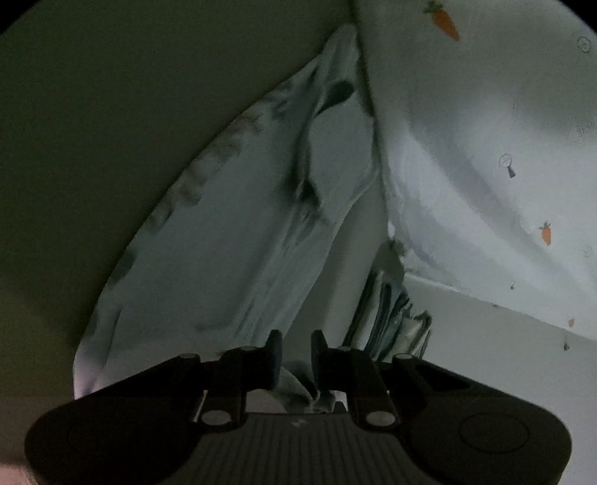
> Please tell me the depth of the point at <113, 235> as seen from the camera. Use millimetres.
147 millimetres
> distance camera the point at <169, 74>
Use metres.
0.138 metres
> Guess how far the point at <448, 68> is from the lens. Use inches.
12.0 inches
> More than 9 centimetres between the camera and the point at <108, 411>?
no
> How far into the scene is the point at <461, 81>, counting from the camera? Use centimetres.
31.0 centimetres
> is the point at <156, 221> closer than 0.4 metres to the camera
yes
